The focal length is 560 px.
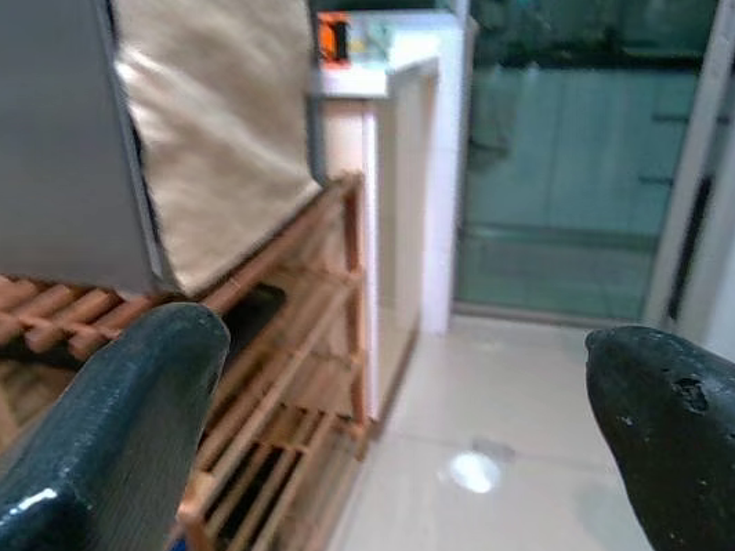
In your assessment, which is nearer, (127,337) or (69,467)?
(69,467)

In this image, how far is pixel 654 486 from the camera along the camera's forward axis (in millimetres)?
81

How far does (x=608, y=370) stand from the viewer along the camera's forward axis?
0.093 m

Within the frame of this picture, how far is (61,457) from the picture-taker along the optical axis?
5.7 centimetres

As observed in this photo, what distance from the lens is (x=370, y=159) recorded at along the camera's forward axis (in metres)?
0.930

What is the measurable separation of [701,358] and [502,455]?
1158 mm

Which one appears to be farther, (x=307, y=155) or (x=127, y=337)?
(x=307, y=155)

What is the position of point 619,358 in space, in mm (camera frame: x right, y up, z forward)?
(41, -13, 90)

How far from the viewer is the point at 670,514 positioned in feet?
0.252

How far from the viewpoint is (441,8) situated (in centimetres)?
129.8

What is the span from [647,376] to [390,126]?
93.8 cm

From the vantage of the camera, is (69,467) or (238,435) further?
(238,435)

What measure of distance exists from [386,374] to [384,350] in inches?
2.35

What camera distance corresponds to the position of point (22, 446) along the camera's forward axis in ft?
0.194

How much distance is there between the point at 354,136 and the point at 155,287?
503mm

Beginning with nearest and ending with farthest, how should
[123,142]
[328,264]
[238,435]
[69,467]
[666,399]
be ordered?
[69,467], [666,399], [123,142], [238,435], [328,264]

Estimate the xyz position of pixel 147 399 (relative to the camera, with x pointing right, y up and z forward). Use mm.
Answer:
(-27, -15, 68)

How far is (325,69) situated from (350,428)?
67.0 cm

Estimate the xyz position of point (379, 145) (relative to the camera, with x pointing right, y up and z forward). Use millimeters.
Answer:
(20, 216, 935)

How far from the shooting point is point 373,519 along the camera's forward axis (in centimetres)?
101.2

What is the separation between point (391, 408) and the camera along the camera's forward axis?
130.2 centimetres

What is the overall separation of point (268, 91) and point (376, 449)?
814mm

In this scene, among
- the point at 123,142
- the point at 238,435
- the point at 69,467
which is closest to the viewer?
the point at 69,467
